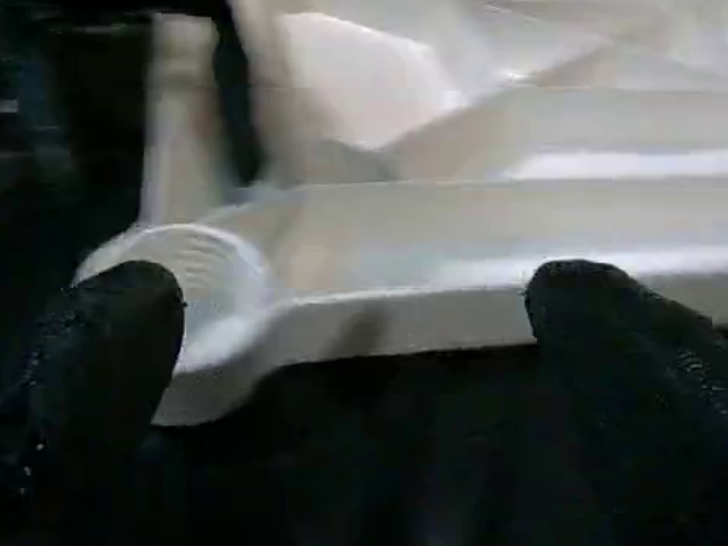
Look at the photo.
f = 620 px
The spot at pixel 100,348 sits 7.4 cm from the camera.
By my estimate, the spot at pixel 627,457 is 8.1 cm from the camera.
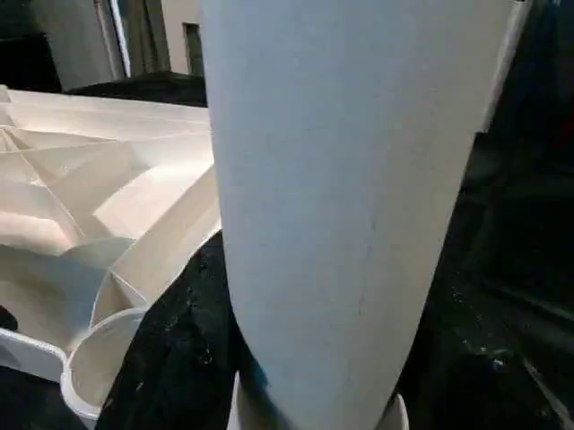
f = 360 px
The spot at pixel 381,337 sits 6.5 cm from the camera.
By my estimate, the spot at pixel 374,68 is 4.2 cm from the camera.
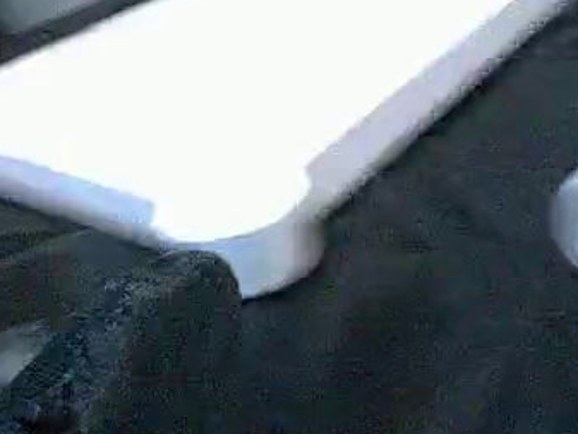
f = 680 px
The spot at pixel 211,299 sits 9.0 cm from the camera.
By my estimate, the spot at pixel 67,402 is 6.8 cm from the camera.
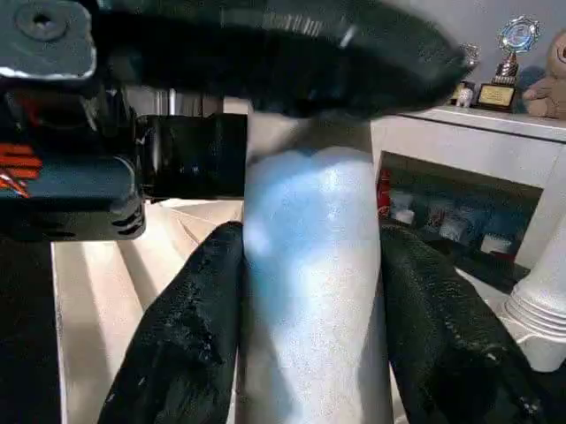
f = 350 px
The tube @ 309,265 sits 9.5 cm from the camera.
By my estimate, the spot at pixel 370,295 is 9.5 cm from the camera.
